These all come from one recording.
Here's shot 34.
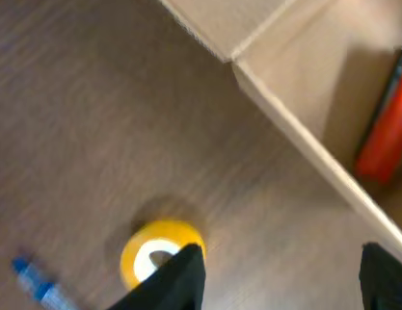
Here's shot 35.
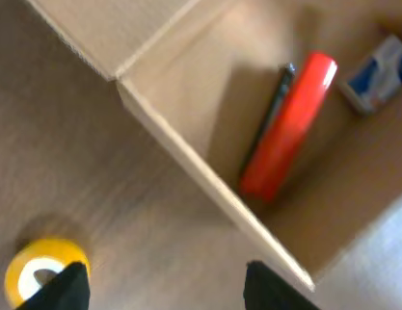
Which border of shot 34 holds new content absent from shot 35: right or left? Left
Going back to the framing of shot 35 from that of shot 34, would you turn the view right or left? Right
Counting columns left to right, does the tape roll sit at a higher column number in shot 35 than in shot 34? No
